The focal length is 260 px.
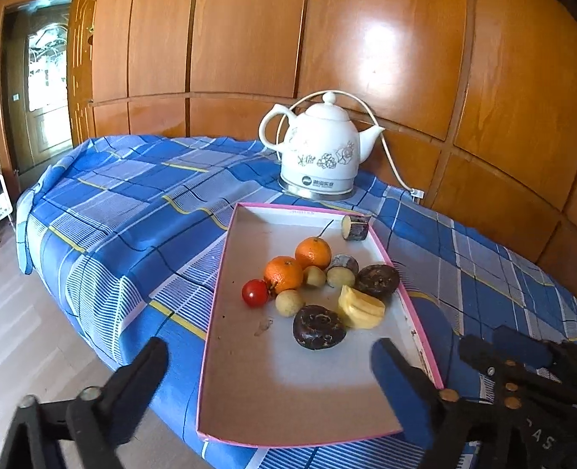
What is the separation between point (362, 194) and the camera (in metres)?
0.527

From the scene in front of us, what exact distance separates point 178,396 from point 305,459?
0.363 ft

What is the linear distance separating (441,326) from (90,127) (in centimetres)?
161.4

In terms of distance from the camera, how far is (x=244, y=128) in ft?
2.304

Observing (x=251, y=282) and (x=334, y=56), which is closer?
(x=251, y=282)

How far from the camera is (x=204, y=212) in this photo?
0.350 metres

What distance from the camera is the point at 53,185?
0.446 meters

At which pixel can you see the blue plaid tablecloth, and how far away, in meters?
(124, 232), 0.297 meters

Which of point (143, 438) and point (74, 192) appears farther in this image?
point (143, 438)

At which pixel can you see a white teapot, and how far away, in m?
(319,159), 0.426 m

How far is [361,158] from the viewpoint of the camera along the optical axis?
0.465 meters

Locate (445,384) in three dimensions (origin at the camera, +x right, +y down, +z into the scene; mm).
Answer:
(144, 126, 170)

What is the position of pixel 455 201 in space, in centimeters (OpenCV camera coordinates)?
(40.3, -9.0, 52.8)

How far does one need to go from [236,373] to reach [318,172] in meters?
0.352

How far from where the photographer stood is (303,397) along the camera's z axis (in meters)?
0.168

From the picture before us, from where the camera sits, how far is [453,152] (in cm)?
48.8

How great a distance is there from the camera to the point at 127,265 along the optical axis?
0.261 meters

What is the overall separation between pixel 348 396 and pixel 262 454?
8.2 centimetres

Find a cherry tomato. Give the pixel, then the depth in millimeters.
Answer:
[255, 293], 228 millimeters

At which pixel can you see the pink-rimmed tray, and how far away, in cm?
[216,304], 21.3 cm

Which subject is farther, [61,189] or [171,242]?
[61,189]
